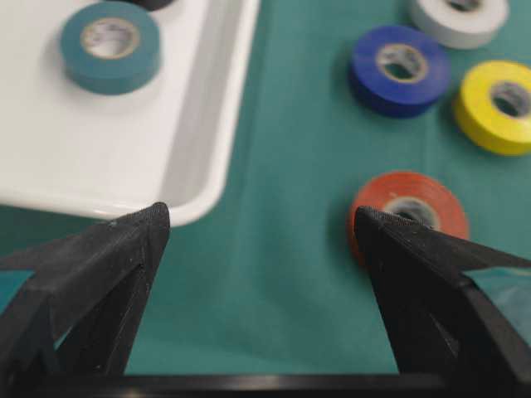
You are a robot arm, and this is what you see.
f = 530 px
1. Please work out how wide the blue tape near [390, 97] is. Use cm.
Approx. 7 cm
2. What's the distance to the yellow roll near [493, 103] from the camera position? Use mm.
Approx. 401 mm
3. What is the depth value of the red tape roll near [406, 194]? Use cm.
Approx. 34 cm
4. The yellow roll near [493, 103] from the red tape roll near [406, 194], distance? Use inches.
Approx. 5 in
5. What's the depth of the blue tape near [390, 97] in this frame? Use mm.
Approx. 375 mm
